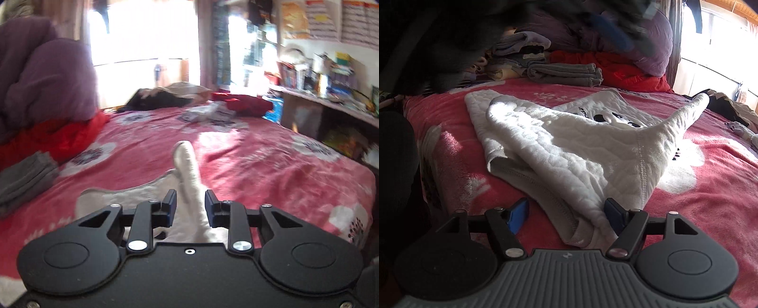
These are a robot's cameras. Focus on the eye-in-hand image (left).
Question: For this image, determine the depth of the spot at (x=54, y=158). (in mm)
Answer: 444 millimetres

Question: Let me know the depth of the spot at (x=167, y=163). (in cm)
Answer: 47.3 centimetres

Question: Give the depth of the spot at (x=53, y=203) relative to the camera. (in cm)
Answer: 31.1 centimetres

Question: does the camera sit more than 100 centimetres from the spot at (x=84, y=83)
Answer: nope

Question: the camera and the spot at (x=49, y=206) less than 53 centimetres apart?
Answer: yep

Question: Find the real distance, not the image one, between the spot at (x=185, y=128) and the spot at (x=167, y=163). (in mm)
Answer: 294 millimetres

